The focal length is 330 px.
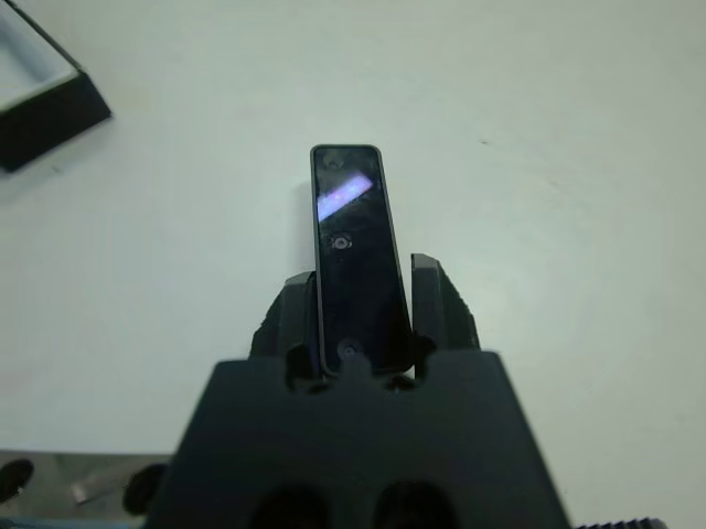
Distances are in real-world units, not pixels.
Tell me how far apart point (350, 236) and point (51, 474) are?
114mm

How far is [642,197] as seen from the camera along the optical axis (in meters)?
0.158

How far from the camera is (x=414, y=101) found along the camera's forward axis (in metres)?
0.169

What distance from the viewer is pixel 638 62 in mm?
206

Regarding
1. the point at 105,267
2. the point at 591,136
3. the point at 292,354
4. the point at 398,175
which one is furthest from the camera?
the point at 591,136

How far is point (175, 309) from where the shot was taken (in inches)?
4.53

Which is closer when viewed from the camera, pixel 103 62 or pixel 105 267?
pixel 105 267

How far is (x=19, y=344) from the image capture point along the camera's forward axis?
0.348ft

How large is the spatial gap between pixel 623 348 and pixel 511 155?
99 mm

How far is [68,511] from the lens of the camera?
0.088m

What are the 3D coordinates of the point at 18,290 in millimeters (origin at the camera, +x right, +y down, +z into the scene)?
(-123, 3, 113)

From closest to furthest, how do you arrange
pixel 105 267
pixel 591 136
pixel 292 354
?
1. pixel 292 354
2. pixel 105 267
3. pixel 591 136

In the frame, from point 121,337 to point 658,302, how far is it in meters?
0.207

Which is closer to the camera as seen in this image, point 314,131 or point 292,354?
point 292,354

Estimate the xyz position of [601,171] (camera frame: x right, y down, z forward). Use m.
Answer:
(0.118, -0.056, 0.162)

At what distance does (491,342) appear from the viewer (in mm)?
122

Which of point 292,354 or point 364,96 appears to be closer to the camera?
point 292,354

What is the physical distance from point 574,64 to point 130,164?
24.8 cm

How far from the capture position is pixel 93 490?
0.092m

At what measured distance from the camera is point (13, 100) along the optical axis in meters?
0.115

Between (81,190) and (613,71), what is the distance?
29.2 centimetres

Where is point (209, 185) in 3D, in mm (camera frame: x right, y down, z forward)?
(-65, -41, 137)

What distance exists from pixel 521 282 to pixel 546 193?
0.051 meters
